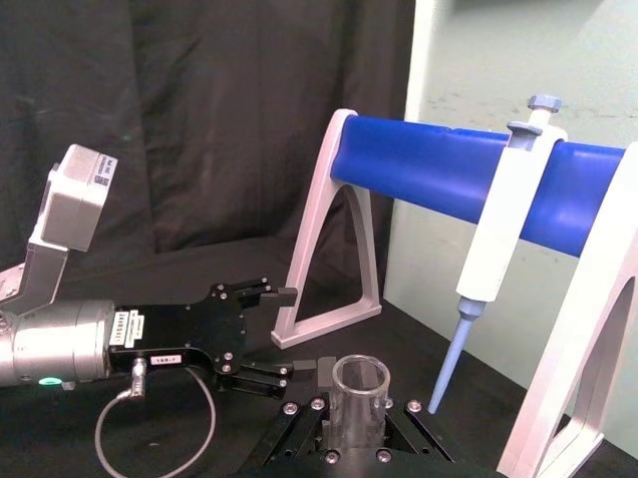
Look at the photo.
Q1. Which of pixel [388, 272] or pixel [222, 445] is the shorter distance from the camera?
A1. pixel [222, 445]

Q2. How far away from the viewer does pixel [91, 294] sit? In millimetres, please. Roughly is fine. Just the number.
A2. 591

Q3. For the log: distance between pixel [466, 89] and pixel [518, 343]? In millimetres, please. Roughly is fine. Just the number.
A3. 507

Q4. Is it more than 2000 millimetres from the camera to pixel [466, 89]? Return a boolean.
A4. false

Q5. Estimate the real-world distance between pixel [594, 266] and pixel [91, 294]. In millimetres, please. Roughly is fine. Just the number.
A5. 624

